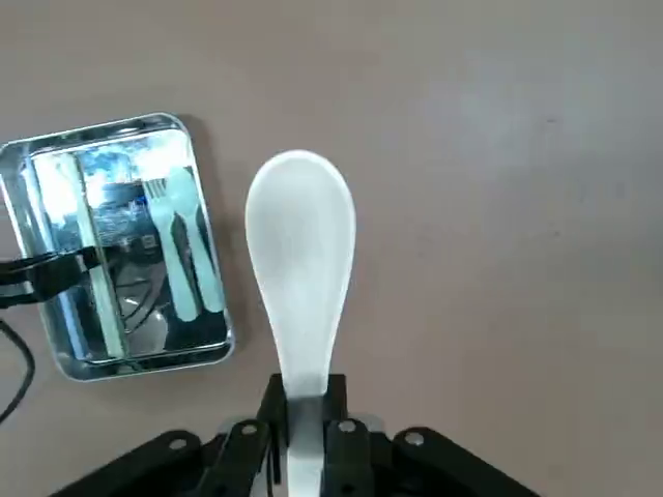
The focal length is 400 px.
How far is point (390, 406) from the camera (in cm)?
45.4
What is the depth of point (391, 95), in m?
0.39
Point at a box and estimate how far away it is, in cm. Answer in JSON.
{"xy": [104, 128], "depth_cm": 39.8}
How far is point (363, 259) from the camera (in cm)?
42.4
